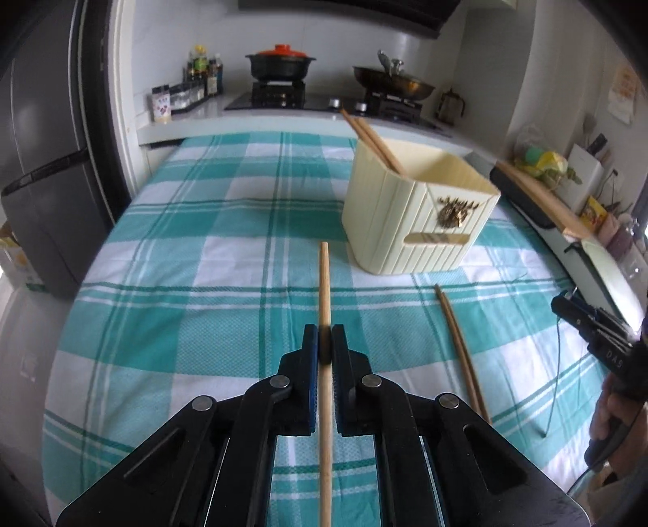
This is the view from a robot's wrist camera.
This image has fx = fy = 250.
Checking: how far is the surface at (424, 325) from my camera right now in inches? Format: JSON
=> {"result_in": 9.7}
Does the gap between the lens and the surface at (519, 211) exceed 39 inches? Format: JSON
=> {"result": false}
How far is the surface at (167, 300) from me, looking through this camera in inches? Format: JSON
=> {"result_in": 9.0}
